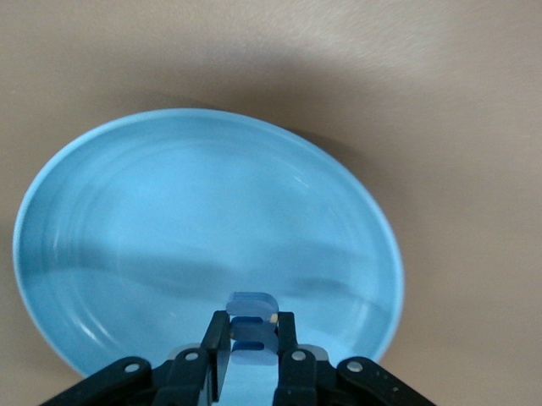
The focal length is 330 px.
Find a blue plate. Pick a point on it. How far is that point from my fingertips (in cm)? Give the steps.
Where the fingertips would meet: pixel (253, 330), depth ≈ 16.4 cm
Blue plate: pixel (170, 211), depth ≈ 17.0 cm
Ahead = object depth - fingertip depth = 17.0 - 16.4 = 0.6 cm
Right of the fingertips ≈ -4.3 cm
Down from the fingertips ≈ -6.0 cm
Total distance = √(ahead² + right² + down²) = √(0.6² + (-4.3)² + (-6.0)²) = 7.4 cm
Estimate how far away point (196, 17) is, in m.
0.14
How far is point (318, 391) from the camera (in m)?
0.10
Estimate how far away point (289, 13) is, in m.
0.14
